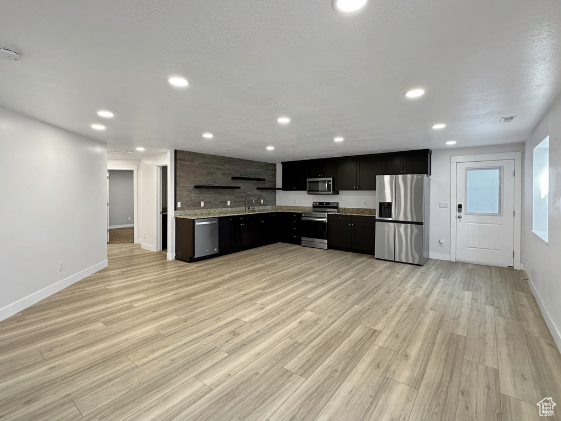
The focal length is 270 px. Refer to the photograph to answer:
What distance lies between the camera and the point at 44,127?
3.55m

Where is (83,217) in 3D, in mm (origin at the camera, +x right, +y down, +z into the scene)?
(-3280, 123, 4406)

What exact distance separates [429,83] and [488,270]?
438 cm

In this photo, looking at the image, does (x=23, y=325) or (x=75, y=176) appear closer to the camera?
(x=23, y=325)

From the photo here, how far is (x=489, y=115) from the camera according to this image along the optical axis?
3162 millimetres

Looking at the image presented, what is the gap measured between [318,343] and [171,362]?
1.31m

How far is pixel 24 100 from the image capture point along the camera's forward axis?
2.69 m

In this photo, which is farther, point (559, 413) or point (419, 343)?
point (419, 343)

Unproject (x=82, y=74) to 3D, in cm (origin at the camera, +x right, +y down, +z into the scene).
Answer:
(-157, -108, 210)

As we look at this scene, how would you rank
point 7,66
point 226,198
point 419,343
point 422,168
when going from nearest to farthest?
point 7,66, point 419,343, point 422,168, point 226,198

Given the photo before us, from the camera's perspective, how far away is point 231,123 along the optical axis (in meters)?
3.54

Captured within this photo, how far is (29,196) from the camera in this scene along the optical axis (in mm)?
3336

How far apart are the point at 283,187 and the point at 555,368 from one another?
6.52 m

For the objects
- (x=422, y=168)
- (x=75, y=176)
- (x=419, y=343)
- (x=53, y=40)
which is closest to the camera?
(x=53, y=40)

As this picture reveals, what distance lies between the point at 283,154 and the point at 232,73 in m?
4.24

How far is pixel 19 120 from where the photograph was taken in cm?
317

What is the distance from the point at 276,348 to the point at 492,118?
12.2 ft

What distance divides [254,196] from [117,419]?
6271 millimetres

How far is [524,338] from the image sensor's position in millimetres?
2631

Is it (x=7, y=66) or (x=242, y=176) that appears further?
(x=242, y=176)

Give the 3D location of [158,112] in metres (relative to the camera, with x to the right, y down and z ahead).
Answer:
(-1.41, -1.13, 3.06)

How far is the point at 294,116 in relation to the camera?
3227mm

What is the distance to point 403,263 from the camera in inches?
218
